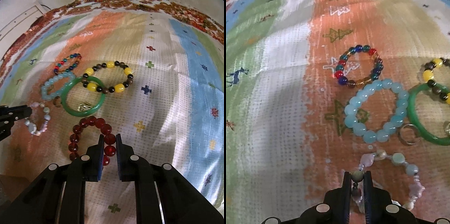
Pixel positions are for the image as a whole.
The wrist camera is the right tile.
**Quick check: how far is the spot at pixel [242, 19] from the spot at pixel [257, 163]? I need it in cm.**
About 33.4 cm, straight-line.

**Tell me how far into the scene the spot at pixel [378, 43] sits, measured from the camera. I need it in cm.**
I'd estimate 20.3 cm.

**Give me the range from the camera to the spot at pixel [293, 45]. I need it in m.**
0.211 m from the camera.

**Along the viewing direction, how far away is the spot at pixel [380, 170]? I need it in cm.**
I'd estimate 12.9 cm.

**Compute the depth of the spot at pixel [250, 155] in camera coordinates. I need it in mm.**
140 mm, roughly.

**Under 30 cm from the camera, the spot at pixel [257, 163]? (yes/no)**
yes

